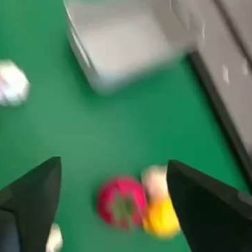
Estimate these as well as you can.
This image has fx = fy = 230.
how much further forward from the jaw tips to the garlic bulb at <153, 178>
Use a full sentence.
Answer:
Ignoring sideways offset, the garlic bulb at <153, 178> is ahead of the fingertips along the gripper's pointing direction by 197 mm.
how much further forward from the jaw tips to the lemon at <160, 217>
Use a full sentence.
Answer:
Ignoring sideways offset, the lemon at <160, 217> is ahead of the fingertips along the gripper's pointing direction by 163 mm.
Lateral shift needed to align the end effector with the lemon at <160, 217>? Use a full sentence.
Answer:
With respect to the gripper tips, the lateral displacement of the lemon at <160, 217> is 83 mm right.
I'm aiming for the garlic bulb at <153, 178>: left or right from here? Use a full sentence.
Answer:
Measured against the claw, the garlic bulb at <153, 178> lies right.
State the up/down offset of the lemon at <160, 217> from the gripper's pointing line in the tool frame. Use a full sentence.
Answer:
In gripper coordinates, the vertical delta from the gripper's pointing axis to the lemon at <160, 217> is 179 mm down.
